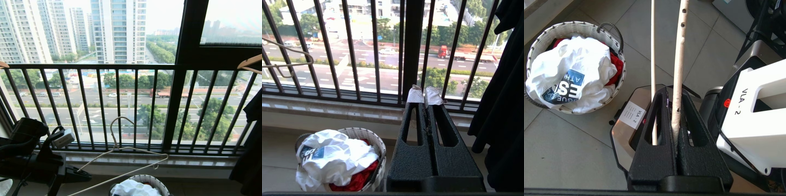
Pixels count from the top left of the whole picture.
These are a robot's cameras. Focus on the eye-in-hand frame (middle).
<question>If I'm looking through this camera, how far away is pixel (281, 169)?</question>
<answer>approx. 1.152 meters</answer>
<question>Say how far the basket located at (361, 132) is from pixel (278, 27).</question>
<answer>approx. 0.673 meters</answer>
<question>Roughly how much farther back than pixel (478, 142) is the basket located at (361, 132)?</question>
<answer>approx. 0.396 meters</answer>
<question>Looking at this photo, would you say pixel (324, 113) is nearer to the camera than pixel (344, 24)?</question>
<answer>no</answer>
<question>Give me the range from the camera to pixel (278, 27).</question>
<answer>approx. 0.946 meters</answer>
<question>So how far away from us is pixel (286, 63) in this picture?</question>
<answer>approx. 1.100 meters</answer>
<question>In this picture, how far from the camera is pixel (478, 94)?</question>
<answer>approx. 1.036 meters</answer>
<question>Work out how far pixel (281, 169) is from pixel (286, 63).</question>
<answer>approx. 0.646 meters</answer>
